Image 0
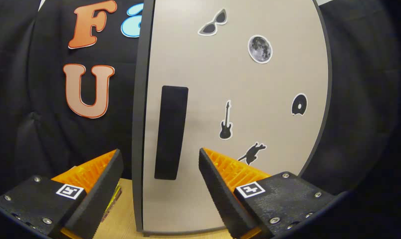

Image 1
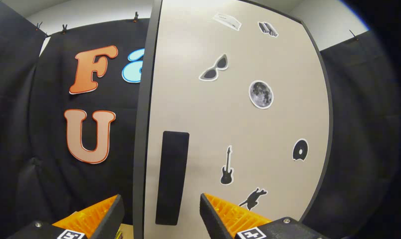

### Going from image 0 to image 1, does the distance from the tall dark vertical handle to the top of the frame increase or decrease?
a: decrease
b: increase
b

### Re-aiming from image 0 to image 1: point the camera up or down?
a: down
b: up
b

